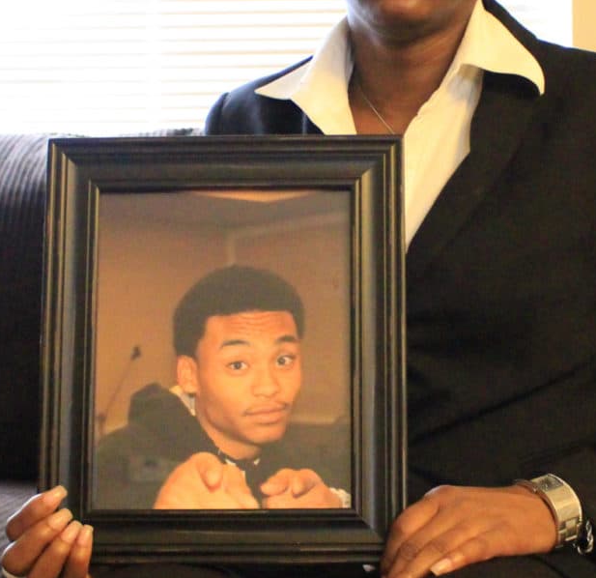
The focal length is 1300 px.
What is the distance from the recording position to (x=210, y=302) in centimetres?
110

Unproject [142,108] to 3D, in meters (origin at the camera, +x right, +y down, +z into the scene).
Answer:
(-0.29, -0.33, 2.40)

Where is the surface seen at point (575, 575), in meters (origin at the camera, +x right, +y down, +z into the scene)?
(0.23, 0.24, 1.08)

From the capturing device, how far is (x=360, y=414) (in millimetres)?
1076

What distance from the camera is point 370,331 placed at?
1.09m

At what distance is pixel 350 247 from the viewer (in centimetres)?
110

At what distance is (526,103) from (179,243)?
399 millimetres

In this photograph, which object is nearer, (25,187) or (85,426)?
(85,426)

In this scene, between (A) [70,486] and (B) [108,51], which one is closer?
(A) [70,486]

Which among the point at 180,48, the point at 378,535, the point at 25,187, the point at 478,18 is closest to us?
the point at 378,535

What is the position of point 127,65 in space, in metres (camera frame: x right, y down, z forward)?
(-0.31, -0.41, 2.40)

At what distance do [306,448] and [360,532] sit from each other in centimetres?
8

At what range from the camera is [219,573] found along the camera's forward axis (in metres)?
1.12

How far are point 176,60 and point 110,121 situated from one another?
0.54 feet

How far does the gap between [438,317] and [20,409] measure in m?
0.75

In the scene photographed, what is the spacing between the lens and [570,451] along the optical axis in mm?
1206

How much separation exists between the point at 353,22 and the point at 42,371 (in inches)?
21.4

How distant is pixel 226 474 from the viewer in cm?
107

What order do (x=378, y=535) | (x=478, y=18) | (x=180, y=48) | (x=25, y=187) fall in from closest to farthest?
(x=378, y=535), (x=478, y=18), (x=25, y=187), (x=180, y=48)

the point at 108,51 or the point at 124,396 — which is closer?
the point at 124,396

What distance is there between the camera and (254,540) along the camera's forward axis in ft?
3.48

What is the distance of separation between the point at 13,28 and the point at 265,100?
1.10 metres

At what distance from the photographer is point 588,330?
1.24 meters
